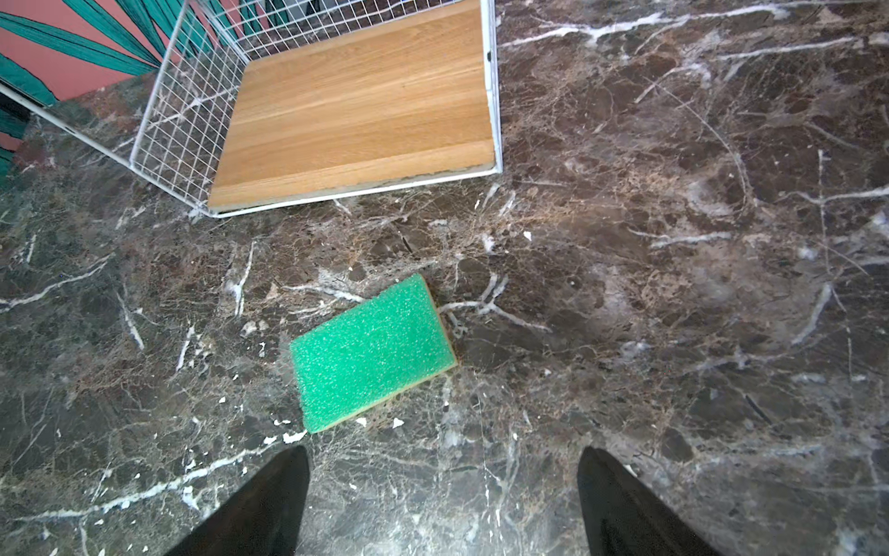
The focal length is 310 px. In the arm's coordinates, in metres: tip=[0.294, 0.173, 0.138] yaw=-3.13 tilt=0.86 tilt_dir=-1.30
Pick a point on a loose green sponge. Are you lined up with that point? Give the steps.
Loose green sponge: pixel (371, 351)
Where the gripper would land if it went straight down: (490, 435)
Gap right in the picture ≈ -0.081 m
Gap up in the picture ≈ 0.053 m
Picture right, in the arm's axes = (cos(yaw), sin(yaw)) = (cos(-3.13), sin(-3.13)) = (-1.000, -0.012)
Picture up, in the arm's axes = (-sin(yaw), cos(yaw)) = (0.012, -1.000)
Move = gap right × picture right + gap up × picture up = -0.081 × (-1.000, -0.012) + 0.053 × (0.012, -1.000) = (0.082, -0.052) m
New position = tip + move = (0.294, 0.173) + (0.082, -0.052) = (0.376, 0.121) m
Length of the move = √(0.082² + (-0.052)²) = 0.097 m
Lined up (within 0.02 m)? 0.097 ≥ 0.02, so no
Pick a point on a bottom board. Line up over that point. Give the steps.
Bottom board: pixel (355, 105)
Where the gripper would land if it went straight down: (490, 435)
Gap right in the picture ≈ -0.115 m
Gap up in the picture ≈ 0.281 m
Picture right, in the arm's axes = (cos(yaw), sin(yaw)) = (cos(-3.13), sin(-3.13)) = (-1.000, -0.012)
Picture up, in the arm's axes = (-sin(yaw), cos(yaw)) = (0.012, -1.000)
Move = gap right × picture right + gap up × picture up = -0.115 × (-1.000, -0.012) + 0.281 × (0.012, -1.000) = (0.118, -0.280) m
New position = tip + move = (0.294, 0.173) + (0.118, -0.280) = (0.412, -0.107) m
Length of the move = √(0.118² + (-0.280)²) = 0.304 m
Already lined up (within 0.02 m)? 0.304 ≥ 0.02, so no
